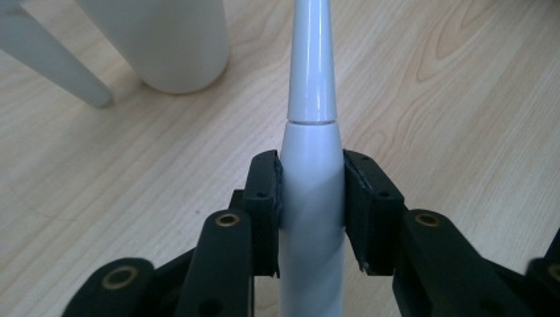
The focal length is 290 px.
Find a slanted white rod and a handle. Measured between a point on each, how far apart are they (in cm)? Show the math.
Slanted white rod: at (53, 60), depth ≈ 14.9 cm
Handle: at (311, 107), depth ≈ 8.9 cm
Gap in the image plane ≈ 13.3 cm
Depth gap = 14.9 − 8.9 = 6.0 cm
Total distance = √(gap in the image plane² + depth gap²) = √(13.3² + 6.0²) = 14.6 cm
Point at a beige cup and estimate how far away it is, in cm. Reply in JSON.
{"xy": [178, 45], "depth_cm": 15.8}
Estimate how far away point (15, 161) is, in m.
0.189
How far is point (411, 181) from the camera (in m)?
0.197
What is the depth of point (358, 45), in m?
0.226
